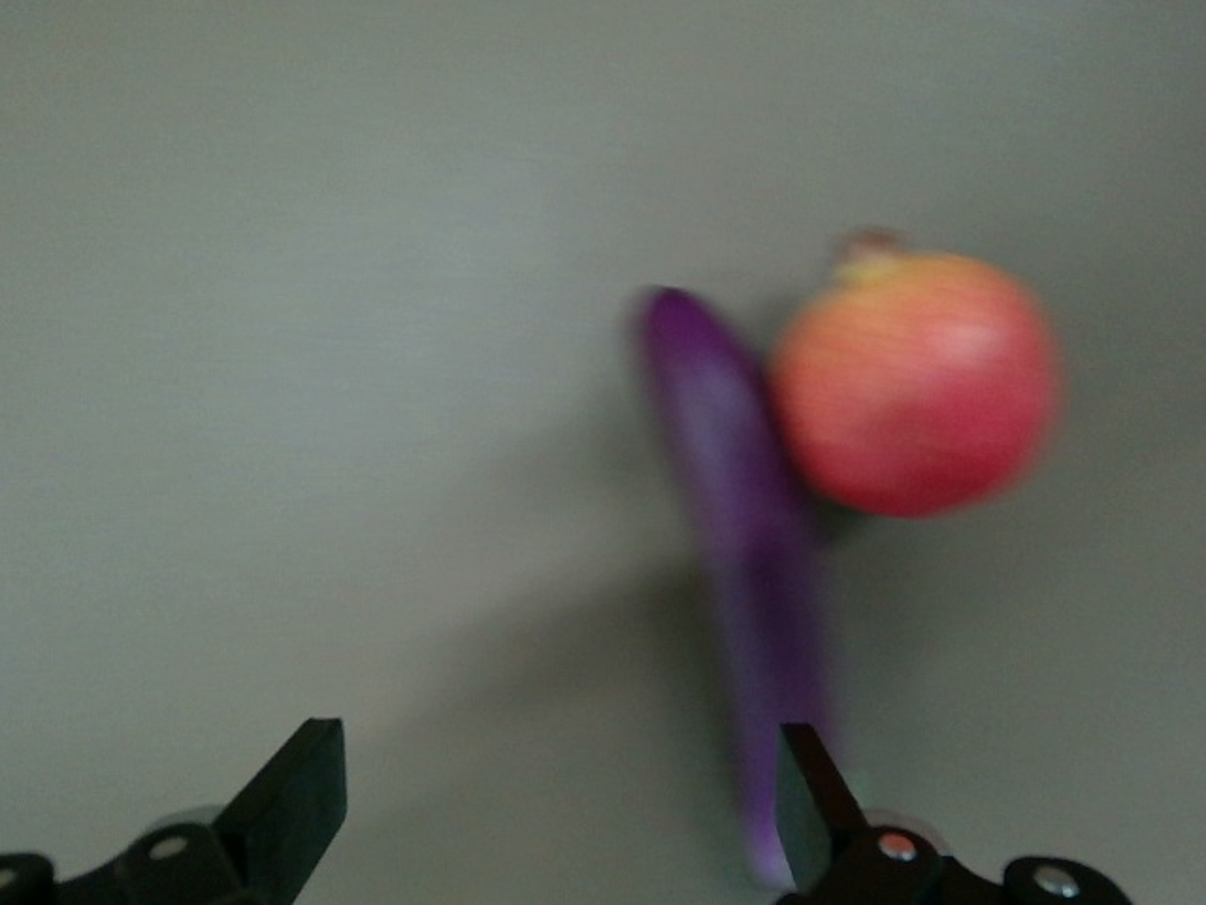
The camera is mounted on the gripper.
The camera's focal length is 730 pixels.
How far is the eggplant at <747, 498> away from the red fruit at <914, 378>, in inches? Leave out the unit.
2.3
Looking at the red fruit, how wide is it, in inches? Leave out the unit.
3.0
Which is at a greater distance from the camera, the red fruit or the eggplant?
eggplant
